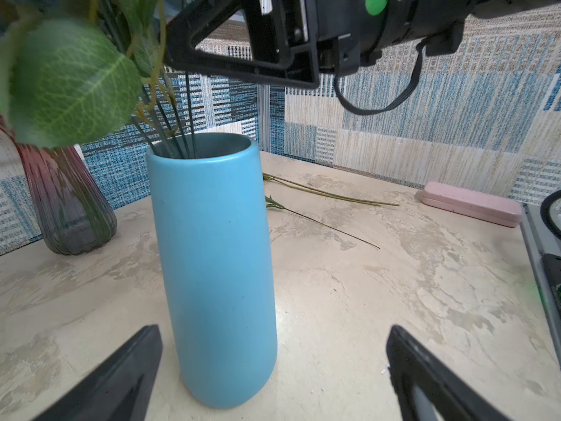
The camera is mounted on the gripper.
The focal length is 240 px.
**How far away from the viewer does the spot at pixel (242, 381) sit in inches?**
8.1in

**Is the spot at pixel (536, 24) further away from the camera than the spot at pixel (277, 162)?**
nope

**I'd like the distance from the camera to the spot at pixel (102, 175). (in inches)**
20.2in

